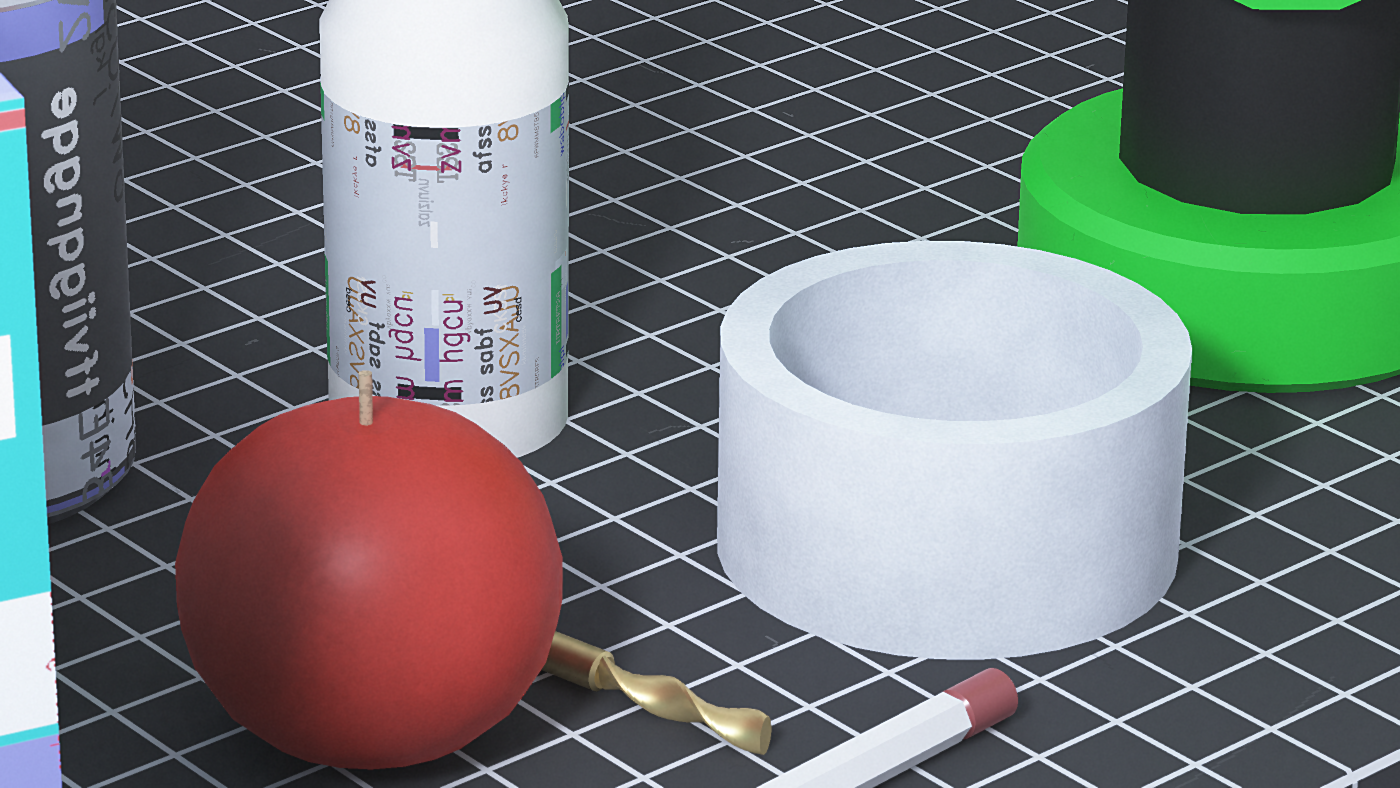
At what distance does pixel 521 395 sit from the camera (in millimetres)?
999

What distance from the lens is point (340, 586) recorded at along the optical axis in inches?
33.36

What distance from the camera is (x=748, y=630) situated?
93.7cm

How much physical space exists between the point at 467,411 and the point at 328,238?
47 mm

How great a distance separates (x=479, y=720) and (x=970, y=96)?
1.198 feet

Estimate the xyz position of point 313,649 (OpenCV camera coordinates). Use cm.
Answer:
(-7.0, 4.6, 84.9)

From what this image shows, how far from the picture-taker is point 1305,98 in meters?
1.03

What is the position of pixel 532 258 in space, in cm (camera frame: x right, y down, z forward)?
(-3.5, -2.9, 98.7)

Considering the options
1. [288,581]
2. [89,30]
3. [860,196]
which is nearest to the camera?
[288,581]

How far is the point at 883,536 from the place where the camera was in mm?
919

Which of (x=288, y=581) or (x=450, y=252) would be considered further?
(x=450, y=252)

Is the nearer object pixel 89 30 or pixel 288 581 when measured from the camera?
pixel 288 581

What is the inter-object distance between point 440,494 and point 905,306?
0.538ft

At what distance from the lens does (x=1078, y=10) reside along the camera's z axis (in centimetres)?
124.4

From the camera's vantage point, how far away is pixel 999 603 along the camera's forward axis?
0.92 m

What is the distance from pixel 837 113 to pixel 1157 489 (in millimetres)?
265

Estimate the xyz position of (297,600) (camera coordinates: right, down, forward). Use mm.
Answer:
(-73, 38, 849)

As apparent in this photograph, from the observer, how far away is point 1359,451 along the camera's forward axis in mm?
1012

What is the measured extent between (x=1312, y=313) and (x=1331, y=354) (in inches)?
0.46

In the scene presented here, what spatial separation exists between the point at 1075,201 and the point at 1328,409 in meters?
0.07

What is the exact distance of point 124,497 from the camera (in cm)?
98.6

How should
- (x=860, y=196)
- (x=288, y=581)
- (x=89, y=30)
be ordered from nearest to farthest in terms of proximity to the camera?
(x=288, y=581) → (x=89, y=30) → (x=860, y=196)
